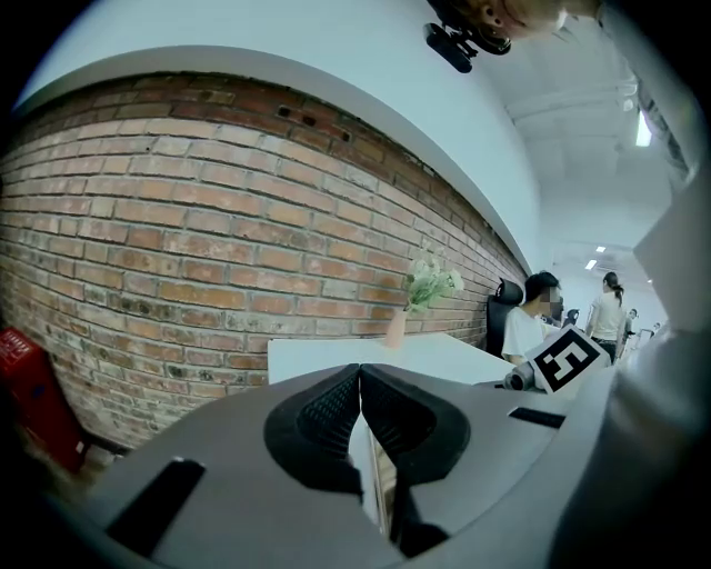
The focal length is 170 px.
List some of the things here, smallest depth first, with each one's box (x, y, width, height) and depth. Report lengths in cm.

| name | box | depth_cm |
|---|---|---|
| white flower bouquet | [404, 243, 59, 69] | 48.1 |
| pink vase | [384, 310, 24, 39] | 52.5 |

